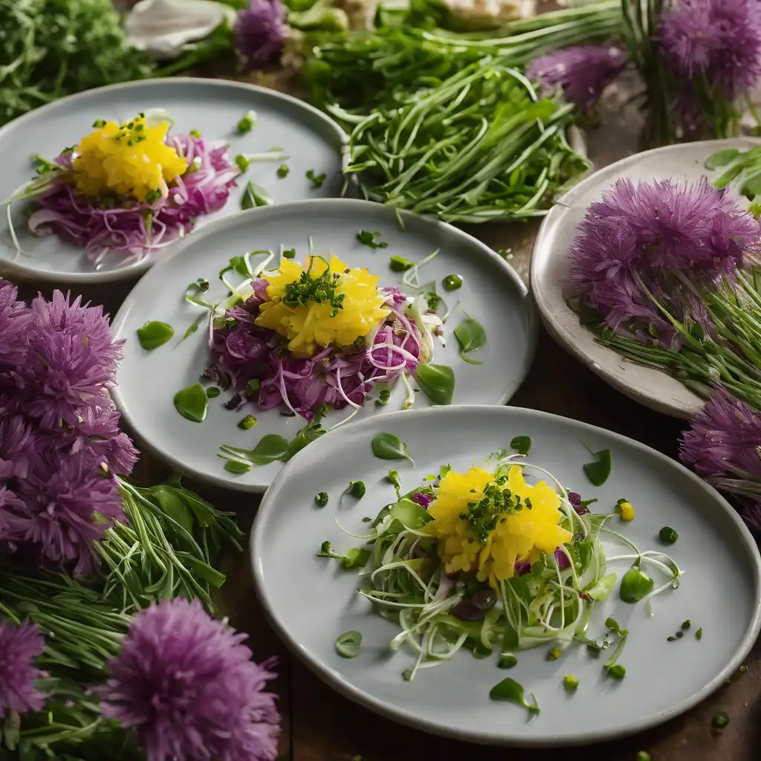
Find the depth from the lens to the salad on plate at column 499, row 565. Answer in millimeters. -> Somewhere near 614 millimeters.
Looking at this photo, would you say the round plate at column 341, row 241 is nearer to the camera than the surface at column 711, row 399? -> No
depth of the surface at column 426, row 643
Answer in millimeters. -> 614 millimeters from the camera.
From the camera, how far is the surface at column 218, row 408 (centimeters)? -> I'd estimate 70.8 centimeters.
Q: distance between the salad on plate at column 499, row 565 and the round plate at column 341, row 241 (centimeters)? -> Roughly 25.3 centimeters in a straight line.
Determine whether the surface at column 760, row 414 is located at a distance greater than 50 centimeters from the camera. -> Yes
